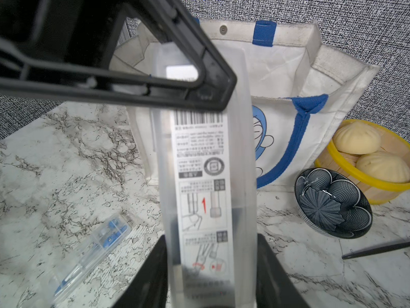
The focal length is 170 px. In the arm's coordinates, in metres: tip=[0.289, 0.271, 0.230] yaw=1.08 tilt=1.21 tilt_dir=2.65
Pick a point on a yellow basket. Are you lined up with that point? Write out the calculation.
Yellow basket: pixel (374, 184)
Where the gripper would land if lowered straight down: (210, 248)
Gap right in the image ≈ 0.286 m
Gap up in the image ≈ 0.139 m
Image right, in the arm's axes = (cos(yaw), sin(yaw)) = (cos(1.08), sin(1.08)) = (0.471, 0.882)
Image up, in the arm's axes = (-sin(yaw), cos(yaw)) = (-0.882, 0.471)
Move = gap right × image right + gap up × image up = 0.286 × (0.471, 0.882) + 0.139 × (-0.882, 0.471) = (0.012, 0.318) m
Target = tip + move = (0.289, 0.271) + (0.012, 0.318) = (0.301, 0.589) m
Distance to move = √(0.012² + 0.318²) = 0.318 m
Lined up (within 0.02 m)? 0.318 ≥ 0.02, so no
